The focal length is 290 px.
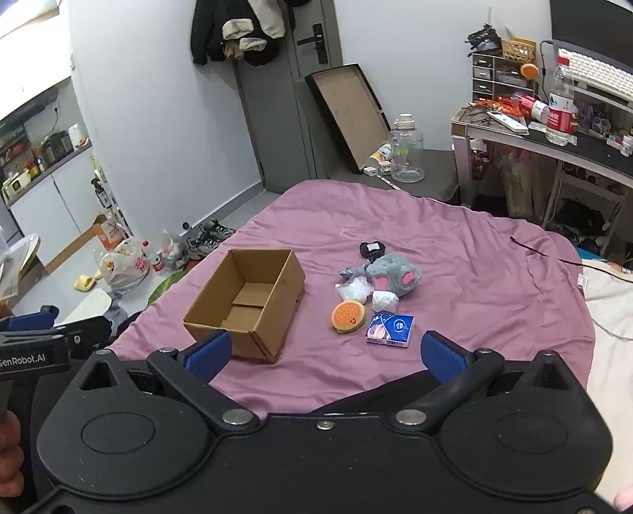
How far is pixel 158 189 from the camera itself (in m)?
1.39

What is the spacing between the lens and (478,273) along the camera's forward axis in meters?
0.53

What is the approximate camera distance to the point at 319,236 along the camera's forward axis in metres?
0.72

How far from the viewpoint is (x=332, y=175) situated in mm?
1014

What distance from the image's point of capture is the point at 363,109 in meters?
1.09

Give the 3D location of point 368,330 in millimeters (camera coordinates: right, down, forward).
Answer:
(71, 112, 462)

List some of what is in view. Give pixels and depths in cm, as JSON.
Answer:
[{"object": "pink bedspread", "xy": [454, 245], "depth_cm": 60.0}, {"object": "cardboard box", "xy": [247, 304], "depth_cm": 58.1}]

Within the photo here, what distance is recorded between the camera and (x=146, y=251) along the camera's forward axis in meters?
1.36

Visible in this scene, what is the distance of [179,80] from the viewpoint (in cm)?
123.1

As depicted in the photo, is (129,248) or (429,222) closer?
(429,222)

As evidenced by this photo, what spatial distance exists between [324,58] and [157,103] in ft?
2.88

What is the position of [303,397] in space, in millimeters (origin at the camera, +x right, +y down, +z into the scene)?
(-32, 200, 398)

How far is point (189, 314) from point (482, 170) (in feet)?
2.98

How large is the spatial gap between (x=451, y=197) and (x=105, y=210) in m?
1.99

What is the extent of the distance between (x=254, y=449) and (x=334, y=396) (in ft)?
1.24

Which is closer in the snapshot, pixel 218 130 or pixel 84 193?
pixel 218 130

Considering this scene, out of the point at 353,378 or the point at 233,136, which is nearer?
the point at 353,378

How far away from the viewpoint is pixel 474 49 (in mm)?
724
